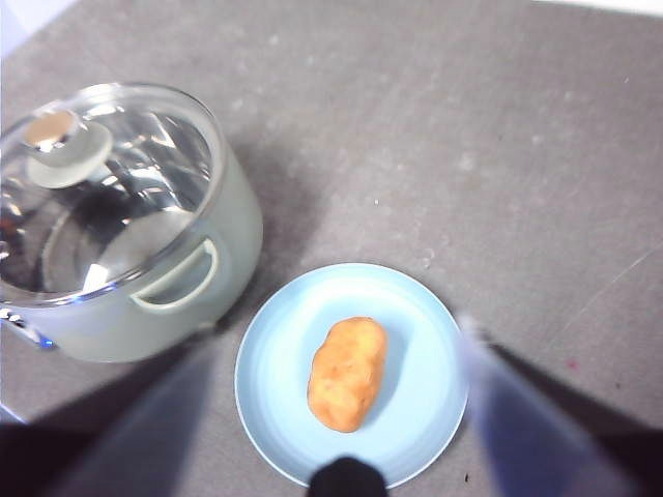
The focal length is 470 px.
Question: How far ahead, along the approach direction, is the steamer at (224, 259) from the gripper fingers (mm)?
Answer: approximately 253 millimeters

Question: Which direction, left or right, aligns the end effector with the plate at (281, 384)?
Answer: left

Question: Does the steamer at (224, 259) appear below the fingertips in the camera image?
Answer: no

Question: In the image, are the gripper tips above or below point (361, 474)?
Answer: above

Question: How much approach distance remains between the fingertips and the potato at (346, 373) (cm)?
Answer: approximately 18.7 centimeters

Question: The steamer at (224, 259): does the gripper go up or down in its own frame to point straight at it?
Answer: down

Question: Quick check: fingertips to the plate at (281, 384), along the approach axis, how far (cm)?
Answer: approximately 23.0 centimeters

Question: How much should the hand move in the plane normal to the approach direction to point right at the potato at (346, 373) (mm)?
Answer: right by 6 millimeters / down by 150 millimeters

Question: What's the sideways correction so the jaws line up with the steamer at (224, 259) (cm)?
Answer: left by 9.8 centimeters

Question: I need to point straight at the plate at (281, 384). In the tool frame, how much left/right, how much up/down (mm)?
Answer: left by 52 millimeters / down by 194 millimeters

